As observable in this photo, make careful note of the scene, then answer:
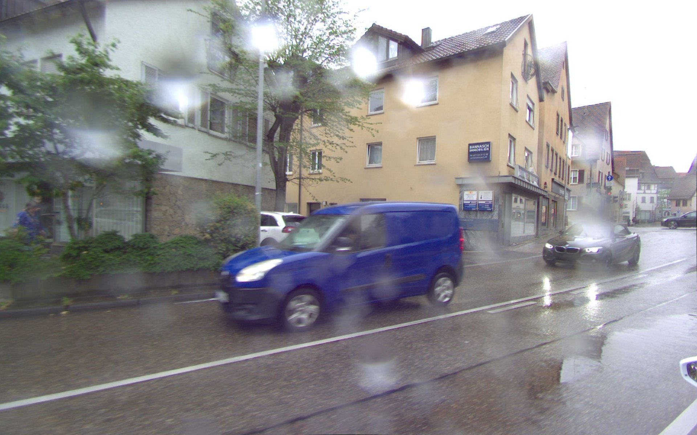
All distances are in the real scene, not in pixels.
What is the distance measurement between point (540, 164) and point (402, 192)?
11171mm

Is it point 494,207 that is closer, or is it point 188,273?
point 188,273

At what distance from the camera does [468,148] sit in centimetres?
1631

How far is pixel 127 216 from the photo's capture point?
36.3 feet

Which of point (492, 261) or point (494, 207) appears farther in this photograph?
point (494, 207)

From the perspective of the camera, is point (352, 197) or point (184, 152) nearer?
point (184, 152)

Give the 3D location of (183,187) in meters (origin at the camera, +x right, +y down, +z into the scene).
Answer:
(-5.69, -1.05, 12.16)

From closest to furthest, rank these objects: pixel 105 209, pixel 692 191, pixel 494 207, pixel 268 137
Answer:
pixel 105 209
pixel 268 137
pixel 494 207
pixel 692 191

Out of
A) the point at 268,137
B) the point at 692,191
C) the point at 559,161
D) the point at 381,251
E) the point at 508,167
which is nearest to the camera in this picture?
the point at 381,251

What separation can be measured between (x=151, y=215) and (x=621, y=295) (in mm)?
12349

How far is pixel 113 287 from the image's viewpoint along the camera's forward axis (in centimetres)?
656

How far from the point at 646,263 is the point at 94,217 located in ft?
57.5

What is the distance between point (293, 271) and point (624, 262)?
1237cm

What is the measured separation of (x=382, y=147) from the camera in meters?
19.3

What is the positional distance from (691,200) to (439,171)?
7952 cm

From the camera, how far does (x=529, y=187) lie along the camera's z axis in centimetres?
1843

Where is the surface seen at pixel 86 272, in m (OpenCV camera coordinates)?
(-4.73, 0.89, 6.40)

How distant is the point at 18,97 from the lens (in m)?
5.88

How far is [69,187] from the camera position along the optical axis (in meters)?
6.75

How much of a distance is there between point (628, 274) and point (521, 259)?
330 centimetres

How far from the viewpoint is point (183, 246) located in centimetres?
721

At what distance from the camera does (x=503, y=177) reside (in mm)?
15339

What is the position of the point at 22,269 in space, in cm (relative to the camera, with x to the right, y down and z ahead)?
(-545, 78, 593)
